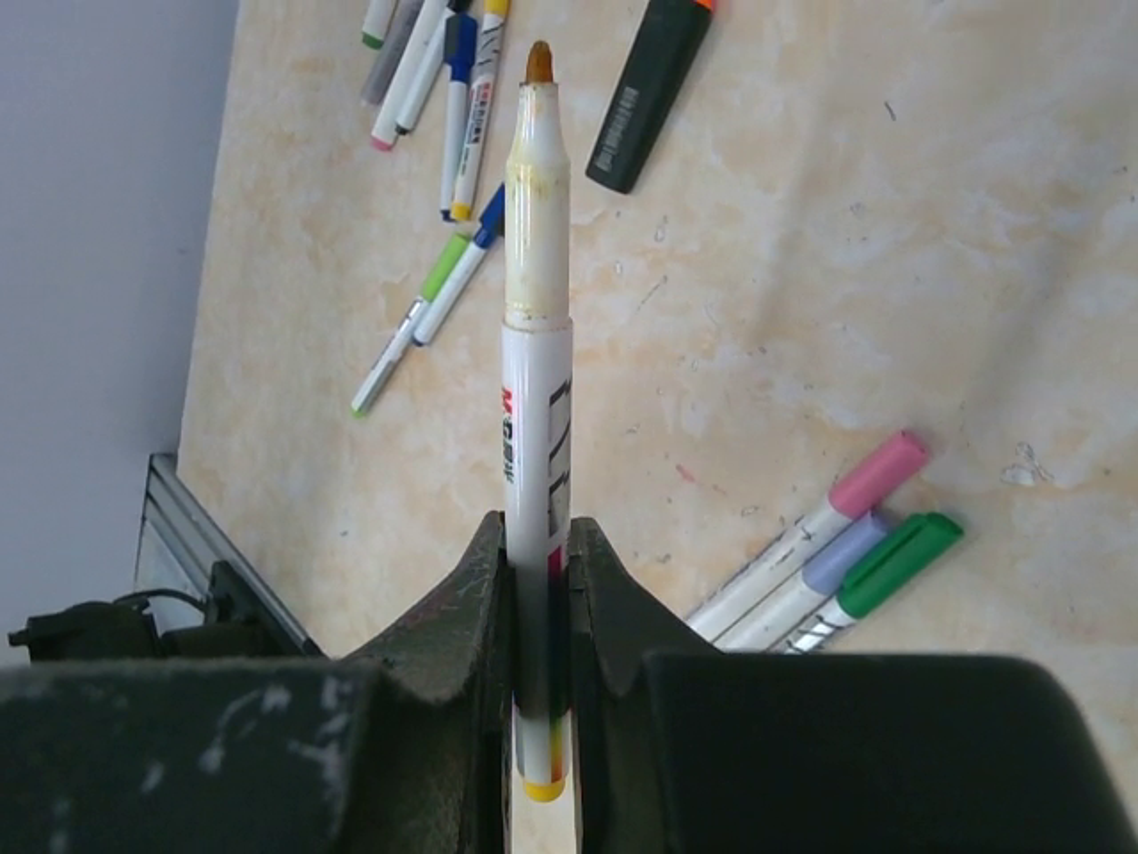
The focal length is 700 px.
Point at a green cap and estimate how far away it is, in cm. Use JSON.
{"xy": [927, 534], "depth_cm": 20.2}
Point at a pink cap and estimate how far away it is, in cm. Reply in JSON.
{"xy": [902, 454], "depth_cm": 20.9}
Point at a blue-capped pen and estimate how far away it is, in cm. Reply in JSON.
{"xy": [491, 223], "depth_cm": 33.3}
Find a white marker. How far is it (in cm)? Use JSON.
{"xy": [539, 328], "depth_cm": 9.0}
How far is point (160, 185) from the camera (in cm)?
64.2
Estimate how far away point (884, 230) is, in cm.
22.0
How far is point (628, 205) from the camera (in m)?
0.29
